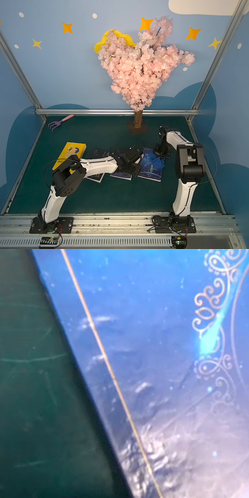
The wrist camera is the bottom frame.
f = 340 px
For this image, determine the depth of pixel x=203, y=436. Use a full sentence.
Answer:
Pixel x=203, y=436 is at a depth of 4.0 in.
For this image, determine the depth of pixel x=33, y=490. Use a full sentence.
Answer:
Pixel x=33, y=490 is at a depth of 3.9 in.
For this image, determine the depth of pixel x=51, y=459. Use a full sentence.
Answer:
Pixel x=51, y=459 is at a depth of 4.0 in.
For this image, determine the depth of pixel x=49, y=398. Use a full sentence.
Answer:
Pixel x=49, y=398 is at a depth of 3.9 in.
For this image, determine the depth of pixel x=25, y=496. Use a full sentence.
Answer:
Pixel x=25, y=496 is at a depth of 3.9 in.
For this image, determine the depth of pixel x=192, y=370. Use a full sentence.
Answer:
Pixel x=192, y=370 is at a depth of 3.9 in.
